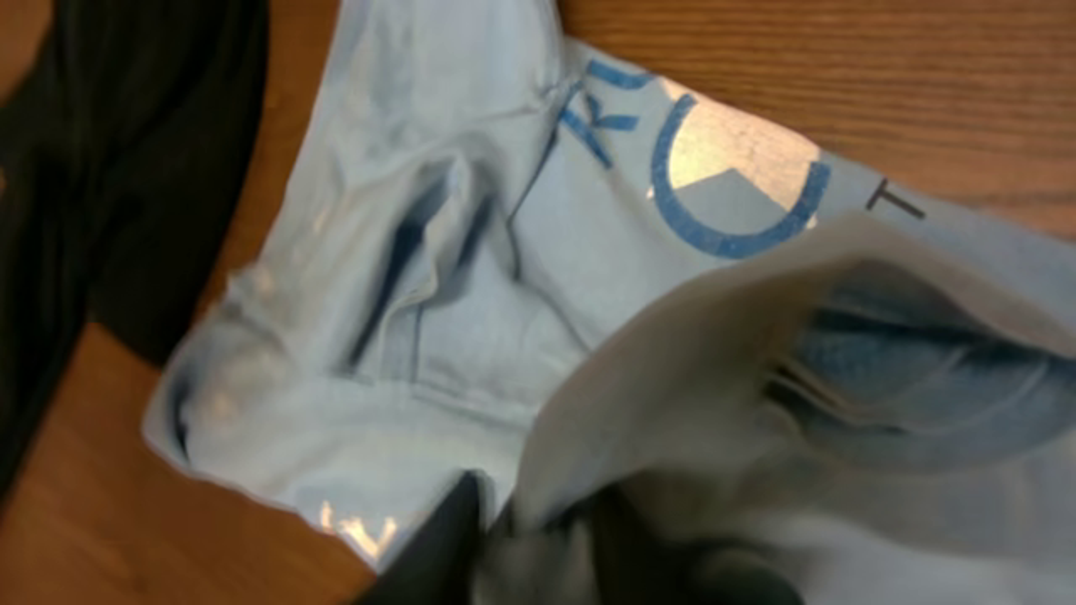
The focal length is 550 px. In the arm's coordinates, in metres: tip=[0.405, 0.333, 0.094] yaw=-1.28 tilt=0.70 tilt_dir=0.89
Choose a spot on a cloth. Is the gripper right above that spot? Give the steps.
Cloth: at (525, 185)
Where the gripper would land: (658, 440)
Gap right in the image ≈ -0.047 m
Gap up in the image ≈ 0.091 m
Image right, in the arm's axes = (cos(yaw), sin(yaw)) = (cos(-1.28), sin(-1.28)) = (0.287, -0.958)
Image up, in the arm's axes = (-sin(yaw), cos(yaw)) = (0.958, 0.287)
Move = gap right × image right + gap up × image up = -0.047 × (0.287, -0.958) + 0.091 × (0.958, 0.287) = (0.074, 0.071) m
Target = tip + move = (0.405, 0.333) + (0.074, 0.071) = (0.479, 0.404) m
Length of the move = √(0.074² + 0.071²) = 0.103 m
Lined up (within 0.02 m)? 0.103 ≥ 0.02, so no
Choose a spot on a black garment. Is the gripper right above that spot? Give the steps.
Black garment: at (131, 111)
Where the gripper would land: (658, 440)
Gap right in the image ≈ -0.330 m
Gap up in the image ≈ 0.183 m
Image right, in the arm's axes = (cos(yaw), sin(yaw)) = (cos(-1.28), sin(-1.28)) = (0.287, -0.958)
Image up, in the arm's axes = (-sin(yaw), cos(yaw)) = (0.958, 0.287)
Move = gap right × image right + gap up × image up = -0.330 × (0.287, -0.958) + 0.183 × (0.958, 0.287) = (0.081, 0.369) m
Target = tip + move = (0.405, 0.333) + (0.081, 0.369) = (0.486, 0.702) m
Length of the move = √(0.081² + 0.369²) = 0.378 m
Lined up (within 0.02 m)? 0.378 ≥ 0.02, so no
